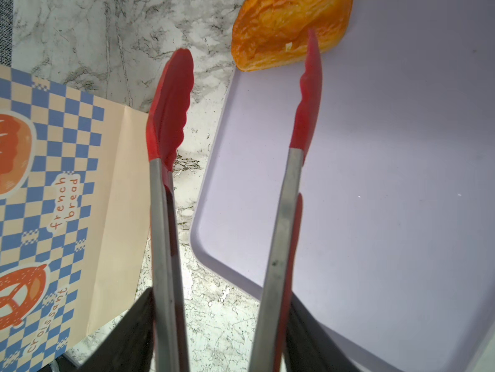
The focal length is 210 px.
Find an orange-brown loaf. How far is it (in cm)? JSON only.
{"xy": [272, 24], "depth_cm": 19.4}
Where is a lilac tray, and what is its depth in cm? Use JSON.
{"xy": [411, 261], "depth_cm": 18.3}
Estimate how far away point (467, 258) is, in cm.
16.8
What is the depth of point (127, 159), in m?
0.253
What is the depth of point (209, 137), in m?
0.270
